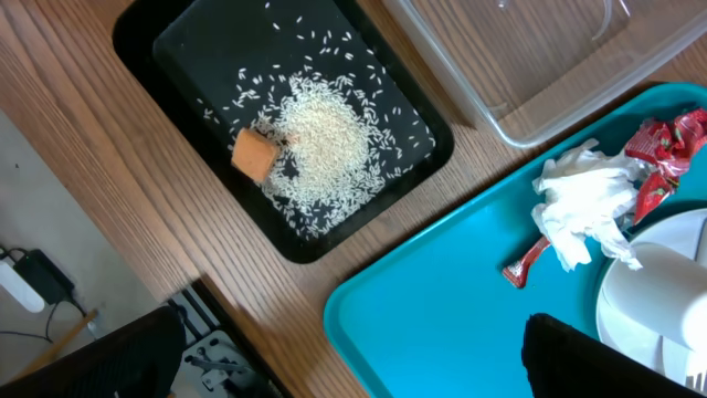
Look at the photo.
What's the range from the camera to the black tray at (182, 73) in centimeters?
Roughly 34.1 cm.

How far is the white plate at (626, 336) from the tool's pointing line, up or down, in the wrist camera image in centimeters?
Down 20.3 cm.

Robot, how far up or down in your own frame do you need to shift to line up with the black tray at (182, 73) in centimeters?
Up 3.1 cm.

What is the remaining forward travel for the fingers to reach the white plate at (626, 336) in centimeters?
Roughly 18.5 cm.

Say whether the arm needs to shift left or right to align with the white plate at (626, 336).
Right.

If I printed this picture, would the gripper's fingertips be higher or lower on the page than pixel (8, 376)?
Higher.

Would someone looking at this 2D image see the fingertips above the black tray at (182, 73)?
No.

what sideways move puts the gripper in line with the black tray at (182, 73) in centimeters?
Left 16.5 cm.

